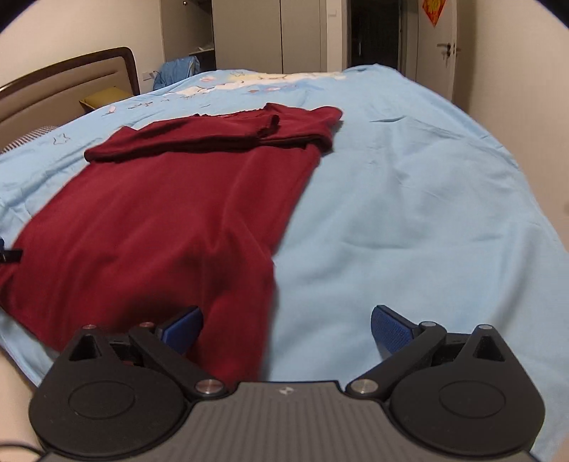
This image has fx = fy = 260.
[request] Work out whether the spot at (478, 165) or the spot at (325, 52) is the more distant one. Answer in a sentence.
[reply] I think the spot at (325, 52).
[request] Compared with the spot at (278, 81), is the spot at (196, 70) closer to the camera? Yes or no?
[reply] no
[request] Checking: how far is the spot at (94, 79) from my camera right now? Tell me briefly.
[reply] About 130.3 centimeters.
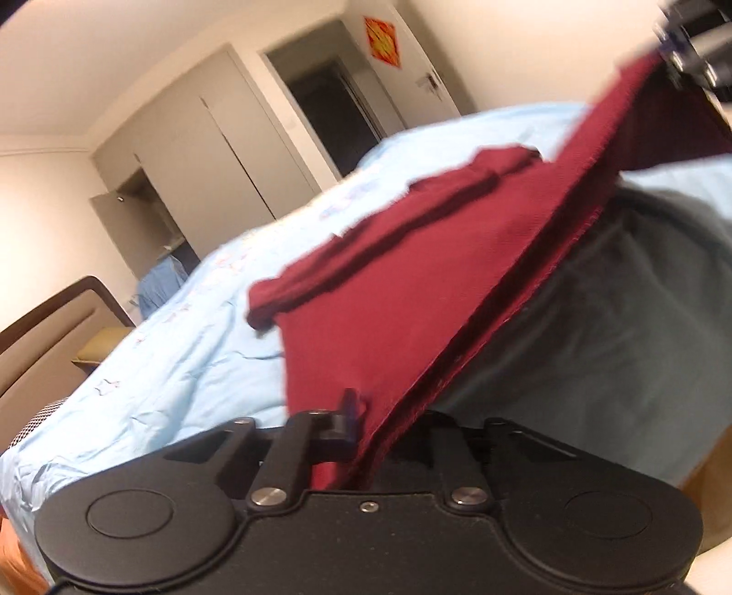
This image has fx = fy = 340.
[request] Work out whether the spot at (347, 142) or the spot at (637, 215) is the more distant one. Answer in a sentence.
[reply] I think the spot at (347, 142).
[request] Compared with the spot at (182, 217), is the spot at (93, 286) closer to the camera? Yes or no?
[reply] yes
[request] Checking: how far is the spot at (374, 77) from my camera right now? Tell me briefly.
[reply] About 332.4 centimeters.
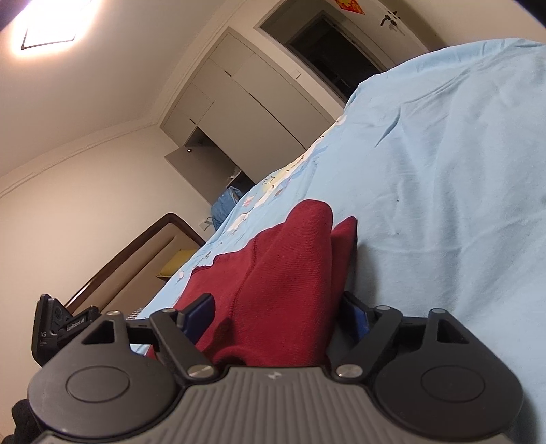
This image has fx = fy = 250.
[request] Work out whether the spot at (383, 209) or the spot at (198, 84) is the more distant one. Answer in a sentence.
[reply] I think the spot at (198, 84).
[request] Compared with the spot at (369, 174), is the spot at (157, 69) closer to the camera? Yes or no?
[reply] no
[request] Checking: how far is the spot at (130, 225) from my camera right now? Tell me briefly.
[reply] About 224.7 centimeters.
